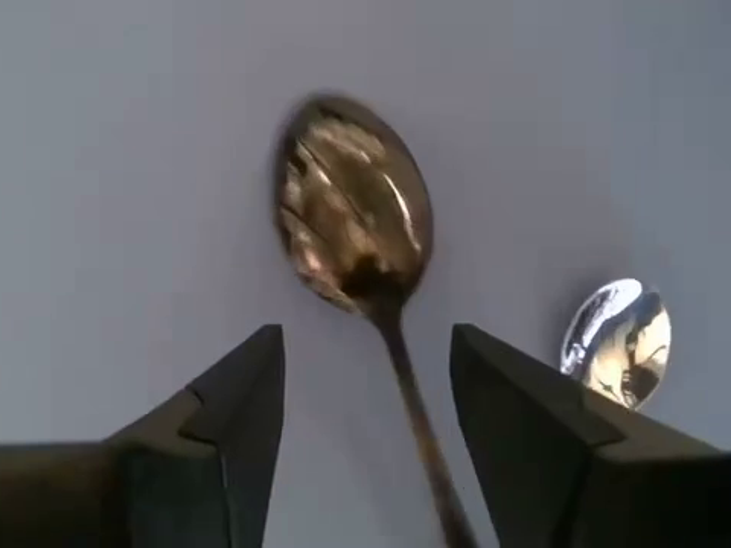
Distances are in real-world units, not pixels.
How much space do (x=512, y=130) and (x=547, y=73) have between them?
20 mm

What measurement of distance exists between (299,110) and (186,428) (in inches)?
4.62

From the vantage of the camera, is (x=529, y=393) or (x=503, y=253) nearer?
(x=529, y=393)

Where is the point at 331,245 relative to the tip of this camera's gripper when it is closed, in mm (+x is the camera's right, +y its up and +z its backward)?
(-10, 27, -38)

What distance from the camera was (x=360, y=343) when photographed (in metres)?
0.16

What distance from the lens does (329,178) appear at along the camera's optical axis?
5.82 inches

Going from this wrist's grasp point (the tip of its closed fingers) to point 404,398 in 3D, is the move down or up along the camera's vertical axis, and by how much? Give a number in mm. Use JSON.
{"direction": "down", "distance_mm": 20}

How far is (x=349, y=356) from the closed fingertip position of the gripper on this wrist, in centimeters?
4.8

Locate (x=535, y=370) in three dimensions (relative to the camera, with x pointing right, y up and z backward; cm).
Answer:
(2.8, -1.6, -8.6)

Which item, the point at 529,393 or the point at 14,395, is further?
the point at 14,395

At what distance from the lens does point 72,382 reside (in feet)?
0.51

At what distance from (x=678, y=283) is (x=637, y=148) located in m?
0.04

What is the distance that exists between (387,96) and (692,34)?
3.64 inches

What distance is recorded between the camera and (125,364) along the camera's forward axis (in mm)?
155

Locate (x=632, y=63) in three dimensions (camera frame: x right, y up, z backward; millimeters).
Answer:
(80, 64, -158)

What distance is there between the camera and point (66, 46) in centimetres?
15.3

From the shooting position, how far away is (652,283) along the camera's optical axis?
15.9cm

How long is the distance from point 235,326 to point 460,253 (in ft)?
0.24

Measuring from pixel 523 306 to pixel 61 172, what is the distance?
154 millimetres

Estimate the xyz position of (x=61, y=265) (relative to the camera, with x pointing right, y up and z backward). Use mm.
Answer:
(-100, 3, -154)

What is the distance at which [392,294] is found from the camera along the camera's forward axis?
151 mm

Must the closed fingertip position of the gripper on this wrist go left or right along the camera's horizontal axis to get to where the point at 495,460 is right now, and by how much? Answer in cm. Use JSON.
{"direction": "right", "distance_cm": 2.3}

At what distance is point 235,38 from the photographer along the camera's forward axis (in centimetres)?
15.5

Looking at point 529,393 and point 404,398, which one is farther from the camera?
point 404,398

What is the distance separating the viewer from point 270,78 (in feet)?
0.51
